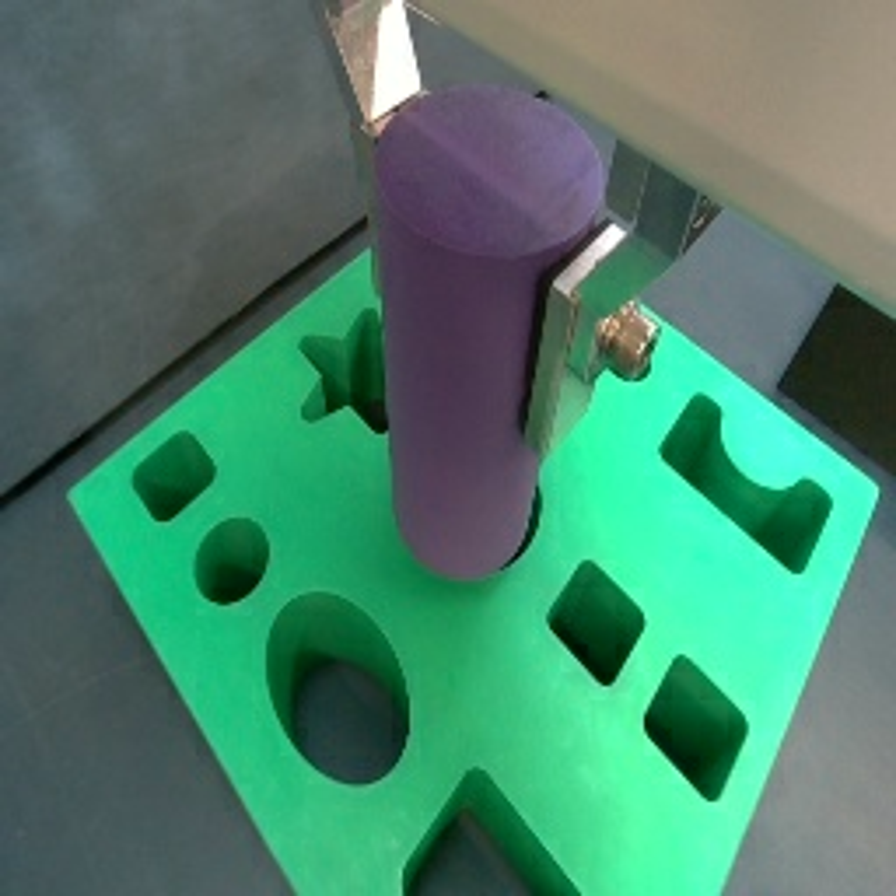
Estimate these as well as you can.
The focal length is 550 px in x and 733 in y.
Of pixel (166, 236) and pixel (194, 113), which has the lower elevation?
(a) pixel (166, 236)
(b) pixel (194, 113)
a
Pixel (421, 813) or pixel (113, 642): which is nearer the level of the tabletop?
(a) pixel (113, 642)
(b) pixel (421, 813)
a
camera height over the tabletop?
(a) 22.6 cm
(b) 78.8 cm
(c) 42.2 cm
a
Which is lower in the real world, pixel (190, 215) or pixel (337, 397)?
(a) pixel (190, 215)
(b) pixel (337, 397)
b
